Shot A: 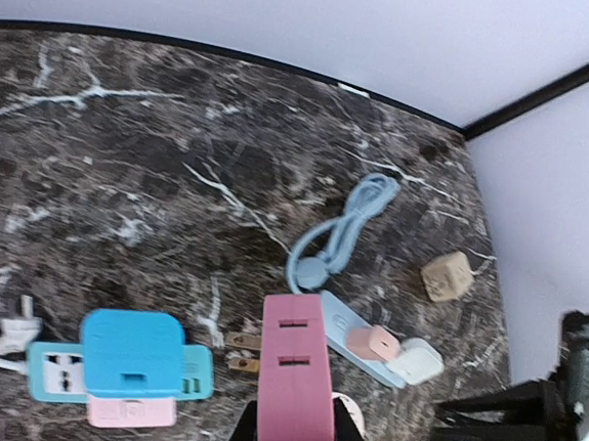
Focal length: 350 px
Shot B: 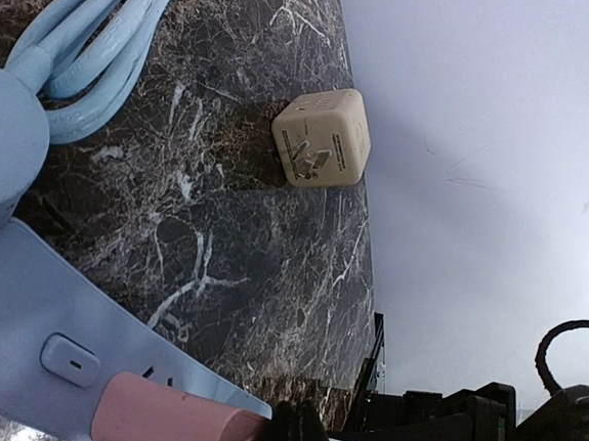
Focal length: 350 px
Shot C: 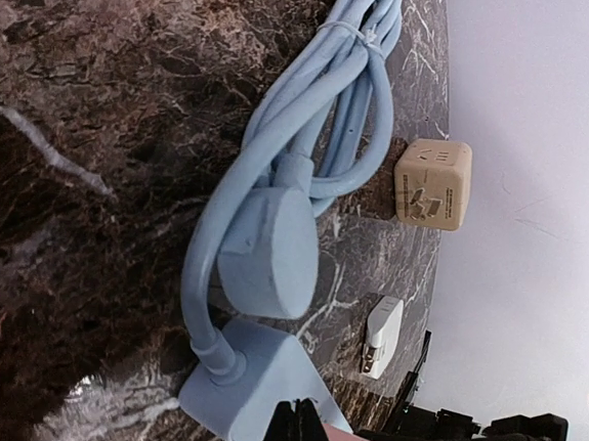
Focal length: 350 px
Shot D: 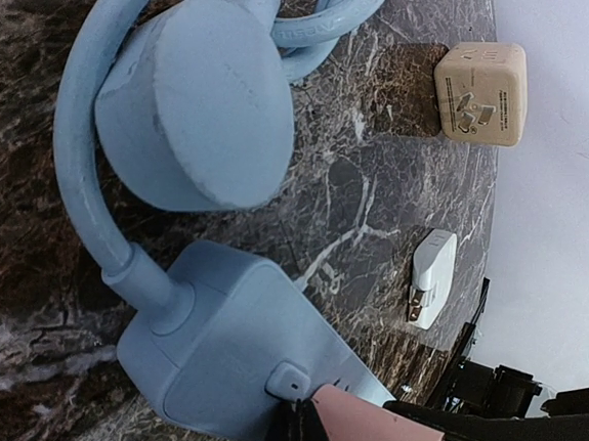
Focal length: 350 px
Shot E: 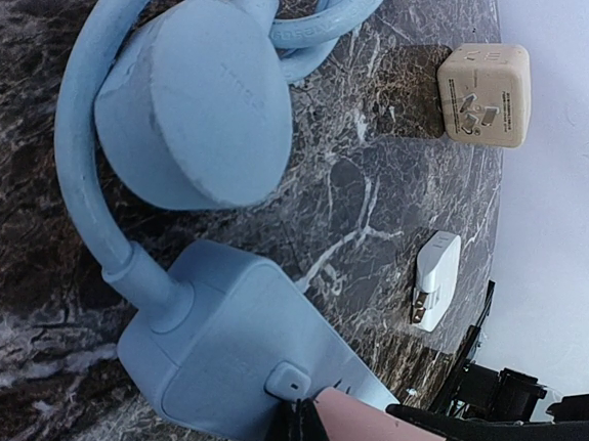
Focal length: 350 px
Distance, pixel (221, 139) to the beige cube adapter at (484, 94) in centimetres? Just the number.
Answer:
19.6
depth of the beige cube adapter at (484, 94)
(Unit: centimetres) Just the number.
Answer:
18.5
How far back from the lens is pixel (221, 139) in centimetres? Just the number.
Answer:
5.0
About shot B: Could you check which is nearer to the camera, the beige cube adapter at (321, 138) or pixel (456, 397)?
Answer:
pixel (456, 397)
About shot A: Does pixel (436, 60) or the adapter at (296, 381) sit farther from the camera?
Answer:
pixel (436, 60)
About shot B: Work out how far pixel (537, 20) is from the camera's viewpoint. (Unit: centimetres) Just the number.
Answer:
40.4
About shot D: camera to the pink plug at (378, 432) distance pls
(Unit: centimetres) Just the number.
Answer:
8.5
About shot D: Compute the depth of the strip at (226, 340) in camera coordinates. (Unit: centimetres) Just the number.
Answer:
7.1
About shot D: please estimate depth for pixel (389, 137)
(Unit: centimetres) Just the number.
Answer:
16.7
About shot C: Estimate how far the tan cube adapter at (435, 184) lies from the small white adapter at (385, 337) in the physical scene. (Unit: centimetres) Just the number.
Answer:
12.7
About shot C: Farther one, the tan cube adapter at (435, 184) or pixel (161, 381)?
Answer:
tan cube adapter at (435, 184)
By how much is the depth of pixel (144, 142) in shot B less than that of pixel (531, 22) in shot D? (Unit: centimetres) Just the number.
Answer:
23.0
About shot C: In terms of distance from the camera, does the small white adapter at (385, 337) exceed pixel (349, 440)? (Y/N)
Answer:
Y.
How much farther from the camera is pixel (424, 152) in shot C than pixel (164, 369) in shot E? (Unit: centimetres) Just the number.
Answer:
20.2
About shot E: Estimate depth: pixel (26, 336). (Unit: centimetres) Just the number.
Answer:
6.1
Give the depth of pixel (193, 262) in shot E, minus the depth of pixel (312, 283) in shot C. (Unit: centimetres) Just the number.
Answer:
-2.2
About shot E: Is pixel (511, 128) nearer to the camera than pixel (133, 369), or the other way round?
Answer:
pixel (133, 369)
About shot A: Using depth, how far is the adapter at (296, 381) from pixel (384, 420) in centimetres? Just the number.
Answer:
41.8
